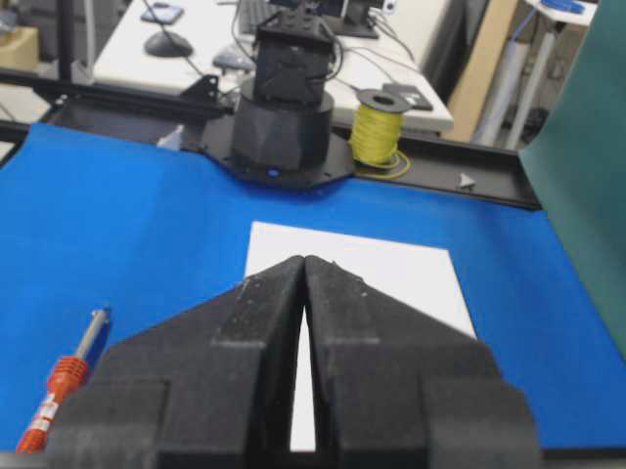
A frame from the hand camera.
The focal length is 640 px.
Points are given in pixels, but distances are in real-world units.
Operator: I want to know how far the spot at (530, 221) is from the spot at (42, 259).
Robot: approx 58.4 cm
Operator: what depth is the spot at (124, 223) at
Robot: 66.6 cm.
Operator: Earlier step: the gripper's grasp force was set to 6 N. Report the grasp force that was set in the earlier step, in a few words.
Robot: 6 N
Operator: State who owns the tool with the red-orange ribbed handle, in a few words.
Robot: Can't tell from the photo
Operator: distance the spot at (62, 386) and the spot at (124, 223)
Robot: Just about 24.5 cm.
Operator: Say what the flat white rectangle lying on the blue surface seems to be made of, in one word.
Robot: Paper
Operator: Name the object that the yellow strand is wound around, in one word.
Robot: Spool
Operator: Tell me the distance from the viewpoint to the spot at (62, 386).
Robot: Its depth is about 45.6 cm.
